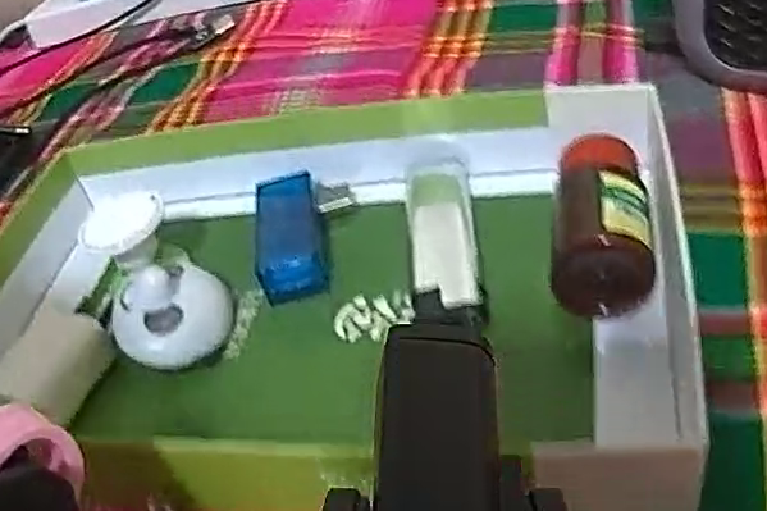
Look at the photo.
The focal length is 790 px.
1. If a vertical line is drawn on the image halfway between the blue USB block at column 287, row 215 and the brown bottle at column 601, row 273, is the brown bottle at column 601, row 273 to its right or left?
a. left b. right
b
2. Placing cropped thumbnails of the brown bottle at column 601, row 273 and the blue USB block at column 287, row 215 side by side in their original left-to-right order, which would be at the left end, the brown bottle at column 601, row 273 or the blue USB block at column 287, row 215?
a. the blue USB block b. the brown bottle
a
